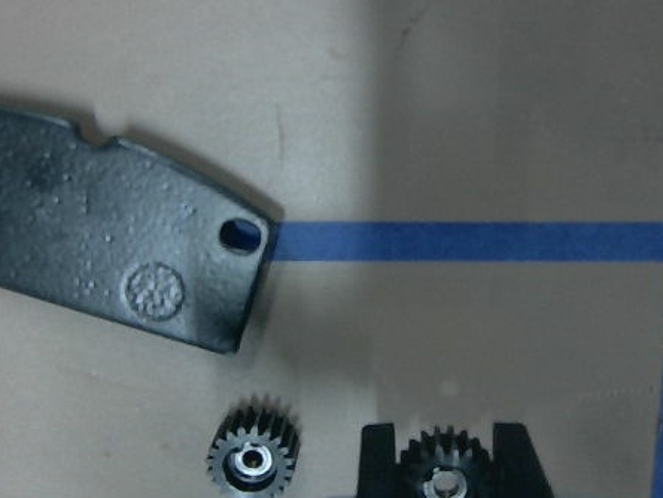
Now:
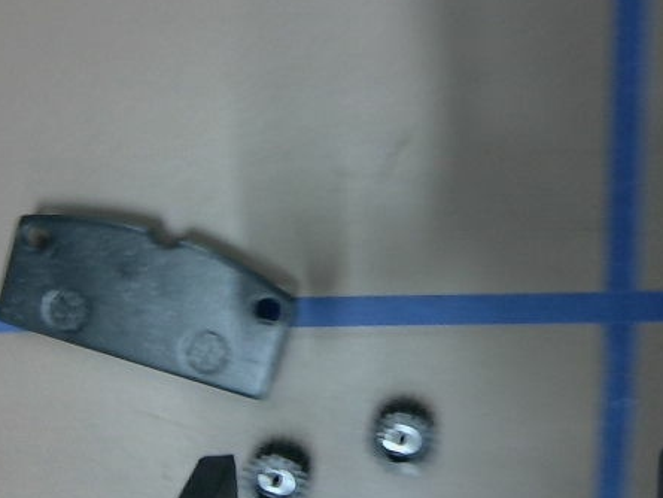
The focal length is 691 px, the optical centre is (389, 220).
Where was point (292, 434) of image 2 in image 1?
[272, 400]
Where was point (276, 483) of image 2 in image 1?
[255, 464]
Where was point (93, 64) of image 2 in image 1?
out of view
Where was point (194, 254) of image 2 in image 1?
[136, 158]
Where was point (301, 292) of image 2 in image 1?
[285, 215]
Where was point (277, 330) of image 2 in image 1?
[254, 264]
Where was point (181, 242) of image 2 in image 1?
[116, 141]
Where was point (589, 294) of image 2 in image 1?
[661, 223]
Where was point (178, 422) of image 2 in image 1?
[118, 383]
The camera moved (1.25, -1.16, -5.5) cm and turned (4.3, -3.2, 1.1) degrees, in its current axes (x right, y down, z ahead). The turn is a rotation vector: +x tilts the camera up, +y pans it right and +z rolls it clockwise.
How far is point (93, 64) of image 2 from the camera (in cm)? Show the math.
Same point in image 1: out of view, so can't triangulate
Depth ≈ 21.5 cm
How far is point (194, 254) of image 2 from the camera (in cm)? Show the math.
Same point in image 1: (136, 158)
Lens distortion: small
Corrected for the turn = (136, 158) rotated by (-4.3, 3.2, -1.1) degrees = (179, 215)
Shift in y = 215 - 254 = -39 px
Pixels from centre = 215 - 220 = -5 px
Depth = (focal length × move down - pixels from centre × move ahead) / shift = (691 × (-1.16) - (-5) × (-5.5)) / (-39) = (-801.56 - 27.5) / (-39) = -829.06 / (-39) = 21.3 cm
